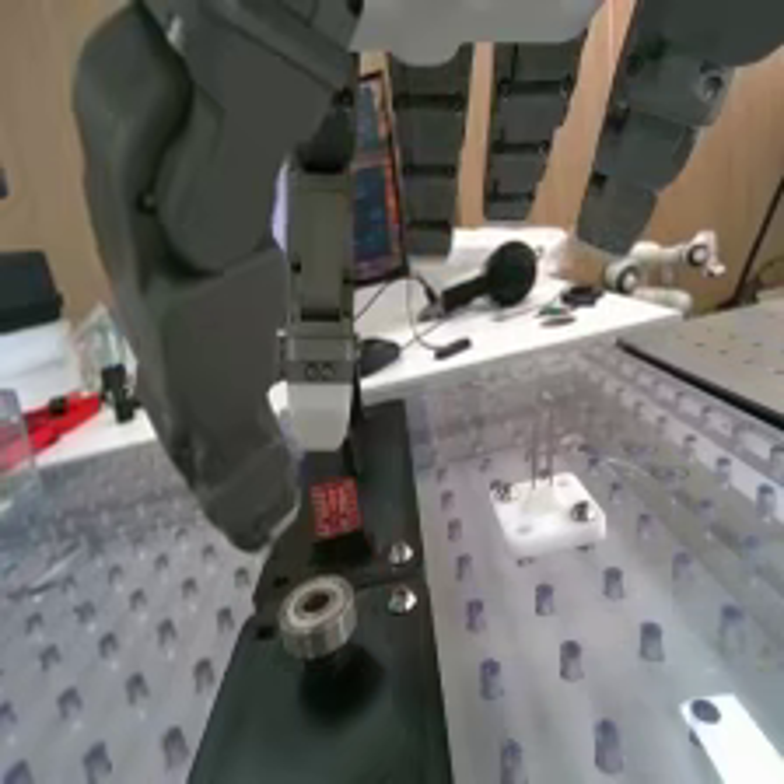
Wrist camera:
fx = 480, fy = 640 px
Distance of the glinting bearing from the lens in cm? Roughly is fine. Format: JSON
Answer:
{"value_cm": 14}
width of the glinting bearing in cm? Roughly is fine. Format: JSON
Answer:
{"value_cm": 2}
